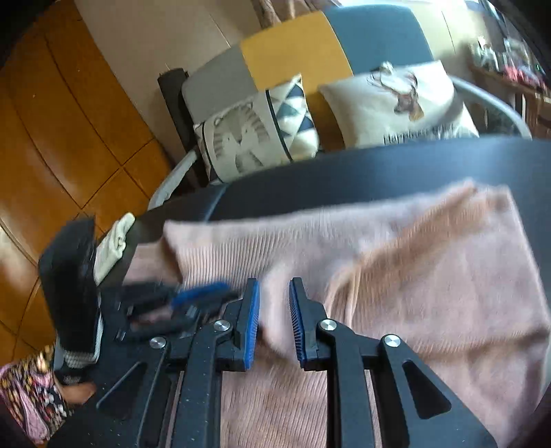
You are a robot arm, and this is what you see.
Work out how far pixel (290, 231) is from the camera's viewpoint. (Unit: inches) 7.9in
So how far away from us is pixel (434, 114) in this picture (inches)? 17.2in
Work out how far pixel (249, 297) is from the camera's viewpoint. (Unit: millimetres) 103mm
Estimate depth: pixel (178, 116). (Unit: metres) 0.939m
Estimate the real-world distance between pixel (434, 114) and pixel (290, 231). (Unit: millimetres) 648mm
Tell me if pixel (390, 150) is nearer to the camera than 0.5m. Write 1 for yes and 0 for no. 1
